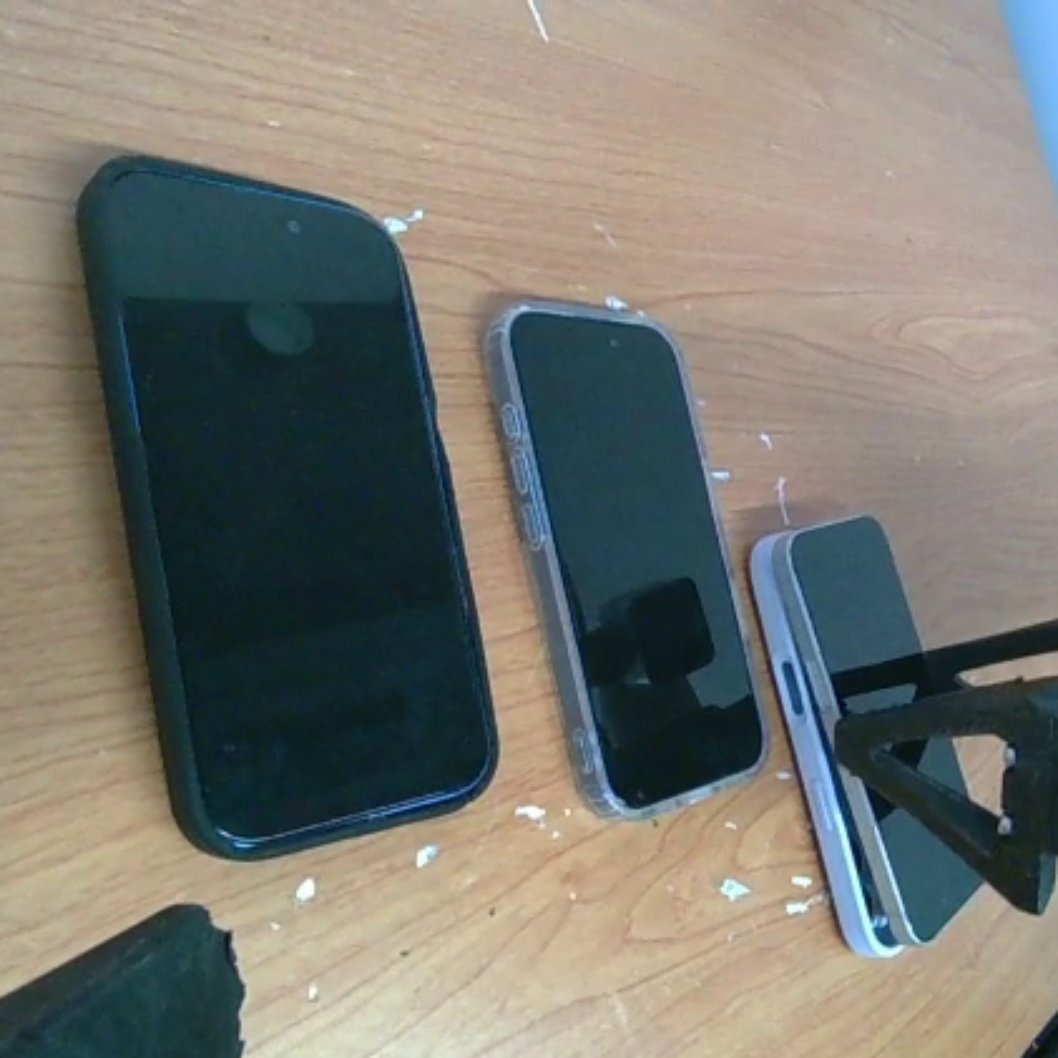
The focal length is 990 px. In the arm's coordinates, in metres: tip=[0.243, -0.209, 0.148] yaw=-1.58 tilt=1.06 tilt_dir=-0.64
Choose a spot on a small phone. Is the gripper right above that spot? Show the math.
Small phone: at (863, 923)
Going straight down, the gripper lands at: (152, 963)
Offset right in the picture: about 0.223 m
Offset up in the picture: about 0.012 m
Picture right, in the arm's axes = (cos(yaw), sin(yaw)) = (cos(-1.58), sin(-1.58)) = (-0.009, -1.000)
Picture up, in the arm's axes = (-sin(yaw), cos(yaw)) = (1.000, -0.009)
Move = offset right * picture right + offset up * picture up = 0.223 * (-0.009, -1.000) + 0.012 * (1.000, -0.009) = (0.010, -0.223) m
New position = tip + move = (0.243, -0.209) + (0.010, -0.223) = (0.253, -0.432) m
Length of the move = sqrt(0.010^2 + (-0.223)^2) = 0.223 m
Lined up (within 0.02 m)? 0.223 >= 0.02, so no
